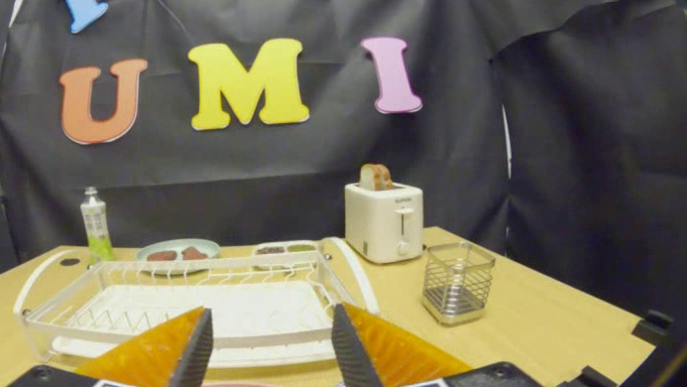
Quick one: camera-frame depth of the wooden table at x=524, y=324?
35.3 cm

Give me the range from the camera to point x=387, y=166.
96.4 cm

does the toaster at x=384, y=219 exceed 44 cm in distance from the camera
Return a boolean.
True

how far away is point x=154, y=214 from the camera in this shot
78.5 cm

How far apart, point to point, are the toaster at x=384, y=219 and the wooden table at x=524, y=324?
35.6 cm

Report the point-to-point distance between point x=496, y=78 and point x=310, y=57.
68.4 cm

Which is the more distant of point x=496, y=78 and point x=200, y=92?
Point x=496, y=78

